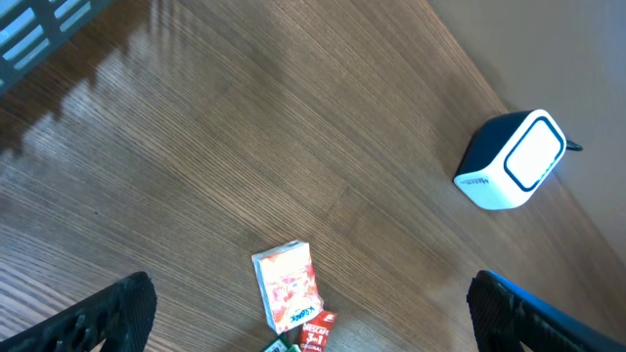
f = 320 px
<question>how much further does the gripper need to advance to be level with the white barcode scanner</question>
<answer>297mm</answer>
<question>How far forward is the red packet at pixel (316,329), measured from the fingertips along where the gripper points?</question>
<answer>157mm</answer>
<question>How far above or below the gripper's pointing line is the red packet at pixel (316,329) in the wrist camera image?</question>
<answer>Down by 217mm</answer>
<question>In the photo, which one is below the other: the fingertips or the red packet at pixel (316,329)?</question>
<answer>The red packet at pixel (316,329)</answer>
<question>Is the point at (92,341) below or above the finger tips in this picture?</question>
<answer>Below</answer>
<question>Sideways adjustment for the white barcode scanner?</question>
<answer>Right by 250mm</answer>
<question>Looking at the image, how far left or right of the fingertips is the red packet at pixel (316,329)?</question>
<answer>Right by 2mm</answer>
